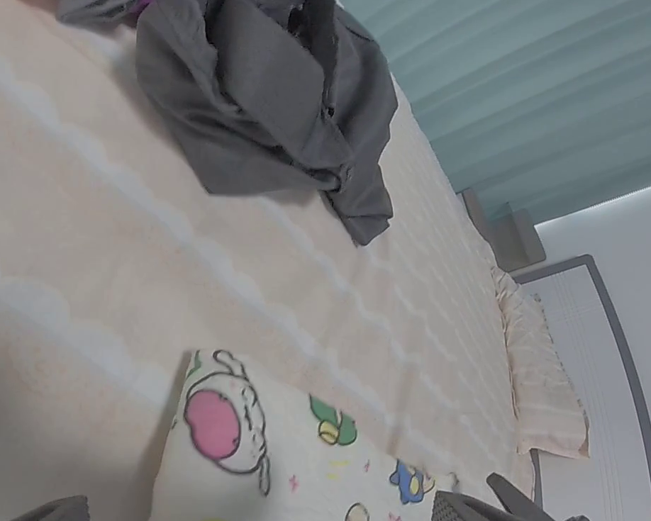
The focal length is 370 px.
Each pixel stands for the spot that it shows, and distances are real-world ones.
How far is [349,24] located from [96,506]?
42.9cm

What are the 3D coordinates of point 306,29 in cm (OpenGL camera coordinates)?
(-0.8, 16.7, -24.8)

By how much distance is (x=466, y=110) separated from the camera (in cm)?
148.1

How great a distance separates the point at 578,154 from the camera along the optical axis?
1.574 m

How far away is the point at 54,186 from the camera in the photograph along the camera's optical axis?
0.124 meters

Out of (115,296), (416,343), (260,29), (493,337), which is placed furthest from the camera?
(493,337)

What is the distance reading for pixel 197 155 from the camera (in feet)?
0.643

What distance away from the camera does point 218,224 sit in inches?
7.93

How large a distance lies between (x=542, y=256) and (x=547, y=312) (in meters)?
0.336

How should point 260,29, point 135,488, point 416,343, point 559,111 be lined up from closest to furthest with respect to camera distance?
point 135,488 → point 260,29 → point 416,343 → point 559,111

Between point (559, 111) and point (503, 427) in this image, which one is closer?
point (503, 427)

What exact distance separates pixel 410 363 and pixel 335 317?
0.145 meters

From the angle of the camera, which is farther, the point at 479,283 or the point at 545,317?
the point at 545,317

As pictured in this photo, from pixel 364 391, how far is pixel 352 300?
76mm

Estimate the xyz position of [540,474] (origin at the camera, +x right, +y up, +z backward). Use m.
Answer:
(0.801, -0.717, -1.097)

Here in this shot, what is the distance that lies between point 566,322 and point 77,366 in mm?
1755

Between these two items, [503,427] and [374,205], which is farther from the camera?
[503,427]

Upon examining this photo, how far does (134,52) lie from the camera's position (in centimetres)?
19.5

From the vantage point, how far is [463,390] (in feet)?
1.721

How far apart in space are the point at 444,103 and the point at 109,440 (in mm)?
1635

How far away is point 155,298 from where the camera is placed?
147 millimetres

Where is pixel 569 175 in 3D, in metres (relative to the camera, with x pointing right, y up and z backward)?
(1.192, 0.442, -1.675)

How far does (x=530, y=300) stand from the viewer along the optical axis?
55.85 inches
